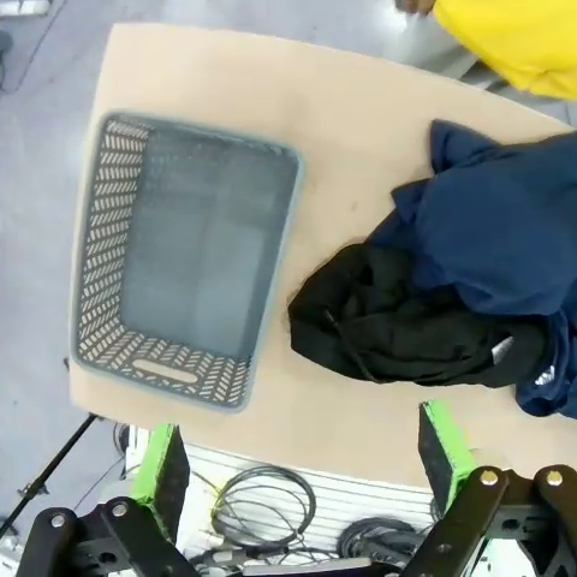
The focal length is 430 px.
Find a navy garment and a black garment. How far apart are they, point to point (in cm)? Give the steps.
Navy garment: pixel (515, 230), depth ≈ 43.6 cm
Black garment: pixel (394, 331), depth ≈ 49.9 cm
Gap across the image ≈ 16.9 cm
Depth gap = 49.9 - 43.6 = 6.3 cm
Total distance = √(gap across the image² + depth gap²) = √(16.9² + 6.3²) = 18.0 cm
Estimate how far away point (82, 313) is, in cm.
46.6
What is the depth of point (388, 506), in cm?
84.1
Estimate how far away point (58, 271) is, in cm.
150.2
